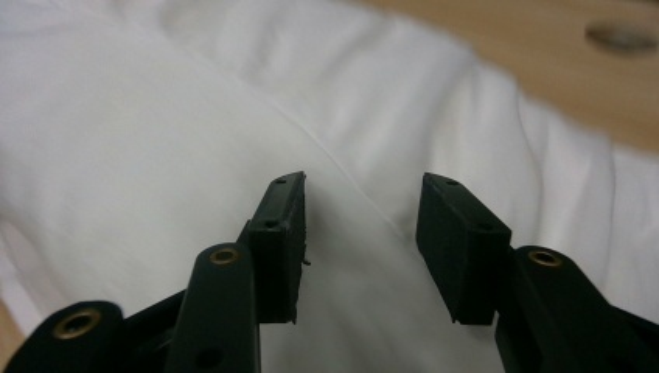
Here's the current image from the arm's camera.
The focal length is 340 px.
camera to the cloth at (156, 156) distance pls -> 191 mm.
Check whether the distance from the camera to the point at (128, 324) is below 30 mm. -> Nope.
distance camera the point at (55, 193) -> 177 mm.
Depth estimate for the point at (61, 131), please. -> 203 mm.
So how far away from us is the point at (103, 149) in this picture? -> 194 mm.
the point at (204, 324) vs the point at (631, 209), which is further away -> The point at (631, 209).
